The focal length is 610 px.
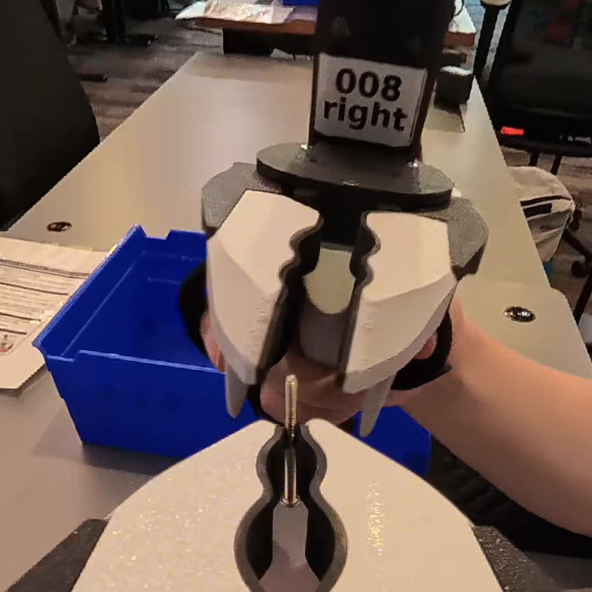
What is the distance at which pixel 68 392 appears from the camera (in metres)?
0.455

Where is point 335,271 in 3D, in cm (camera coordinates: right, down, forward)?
(1.3, -0.5, 21.2)

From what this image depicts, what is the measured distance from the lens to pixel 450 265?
0.179 m

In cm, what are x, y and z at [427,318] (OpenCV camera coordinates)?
(3.3, 0.8, 15.7)

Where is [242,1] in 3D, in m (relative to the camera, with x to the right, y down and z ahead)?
(-0.151, -0.779, 2.024)

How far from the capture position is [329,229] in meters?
0.227

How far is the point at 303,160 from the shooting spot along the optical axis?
0.782 ft

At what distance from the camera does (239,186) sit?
0.222m

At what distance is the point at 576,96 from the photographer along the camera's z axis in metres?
2.120

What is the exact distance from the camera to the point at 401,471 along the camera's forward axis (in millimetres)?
104

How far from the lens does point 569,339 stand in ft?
2.207

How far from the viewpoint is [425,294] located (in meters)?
0.162
